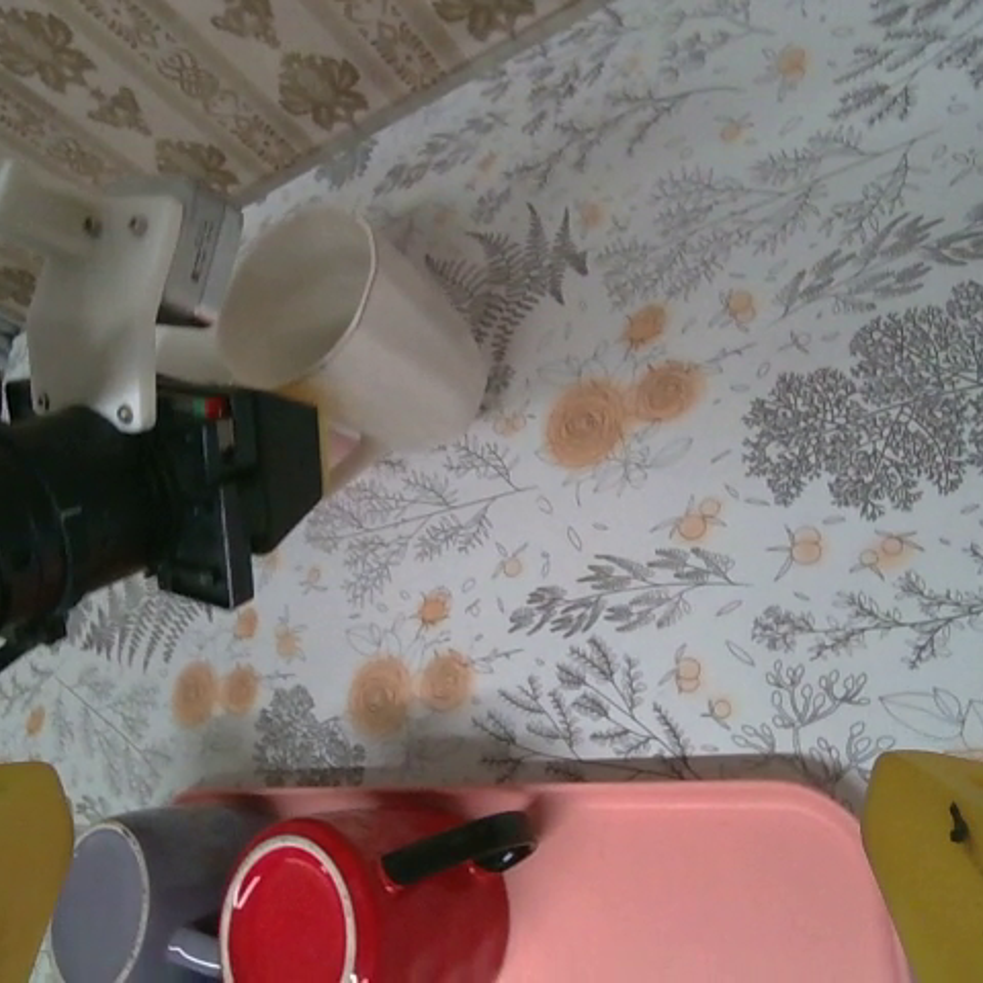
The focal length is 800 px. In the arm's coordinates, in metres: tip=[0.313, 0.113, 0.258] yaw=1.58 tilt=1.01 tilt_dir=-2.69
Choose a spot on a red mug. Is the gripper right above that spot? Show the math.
Red mug: at (365, 895)
Going straight down, the gripper lands at: (860, 830)
Offset right in the image ≈ -0.149 m
Offset up in the image ≈ -0.017 m
Image right, in the arm's axes = (cos(yaw), sin(yaw)) = (cos(1.58), sin(1.58)) = (-0.009, 1.000)
Image up, in the arm's axes = (-sin(yaw), cos(yaw)) = (-1.000, -0.009)
Move = offset right × image right + offset up × image up = -0.149 × (-0.009, 1.000) + (-0.017) × (-1.000, -0.009) = (0.018, -0.149) m
New position = tip + move = (0.313, 0.113) + (0.018, -0.149) = (0.331, -0.036) m
Distance to move = √(0.018² + (-0.149)²) = 0.150 m
Lined up (within 0.02 m)? 0.150 ≥ 0.02, so no
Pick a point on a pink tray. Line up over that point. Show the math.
Pink tray: at (658, 881)
Going straight down, the gripper lands at: (860, 830)
Offset right in the image ≈ -0.074 m
Offset up in the image ≈ -0.015 m
Image right, in the arm's axes = (cos(yaw), sin(yaw)) = (cos(1.58), sin(1.58)) = (-0.009, 1.000)
Image up, in the arm's axes = (-sin(yaw), cos(yaw)) = (-1.000, -0.009)
Move = offset right × image right + offset up × image up = -0.074 × (-0.009, 1.000) + (-0.015) × (-1.000, -0.009) = (0.016, -0.074) m
New position = tip + move = (0.313, 0.113) + (0.016, -0.074) = (0.329, 0.039) m
Distance to move = √(0.016² + (-0.074)²) = 0.076 m
Lined up before the move (within 0.02 m)? 0.076 ≥ 0.02, so no
